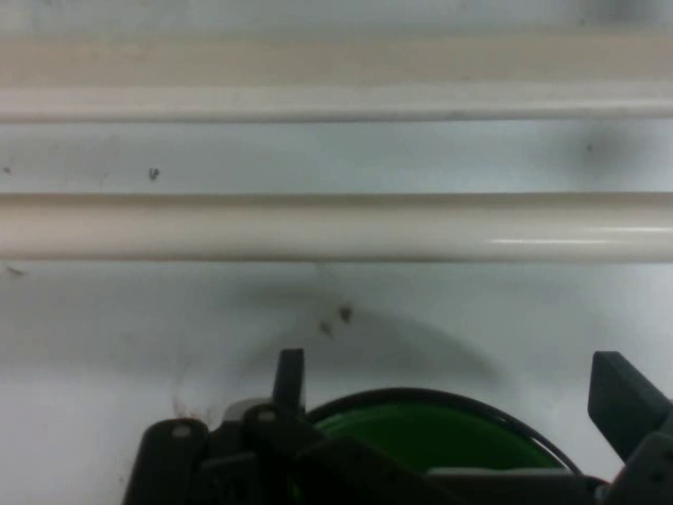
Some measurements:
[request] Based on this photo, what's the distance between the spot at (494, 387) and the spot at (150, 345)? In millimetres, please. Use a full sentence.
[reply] In the real scene, the spot at (494, 387) and the spot at (150, 345) are separated by 165 mm, point to point.
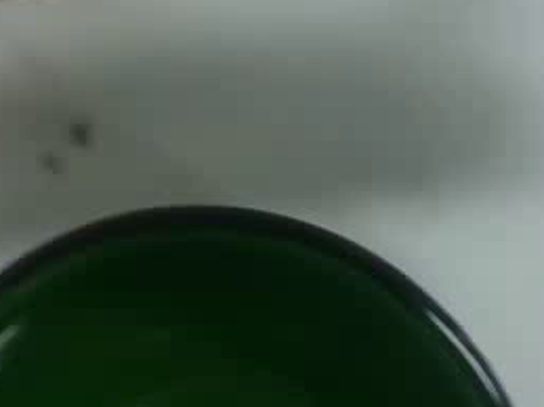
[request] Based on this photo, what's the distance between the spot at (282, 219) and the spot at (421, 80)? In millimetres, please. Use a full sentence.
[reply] In the real scene, the spot at (282, 219) and the spot at (421, 80) are separated by 77 mm, point to point.
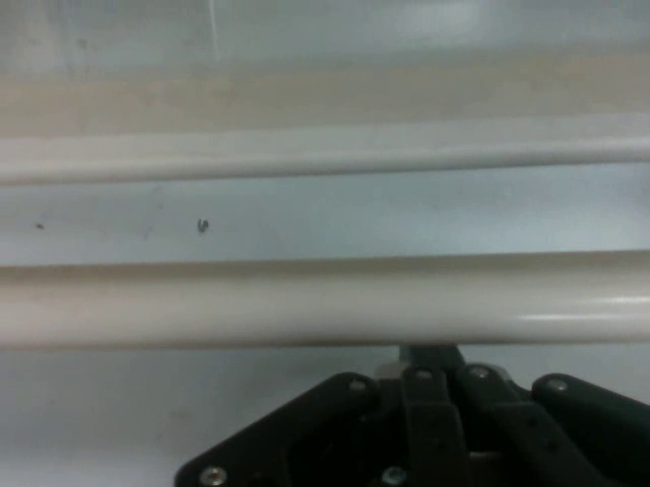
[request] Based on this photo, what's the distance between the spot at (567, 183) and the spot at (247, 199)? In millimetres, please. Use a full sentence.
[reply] In the real scene, the spot at (567, 183) and the spot at (247, 199) are separated by 147 mm, point to point.
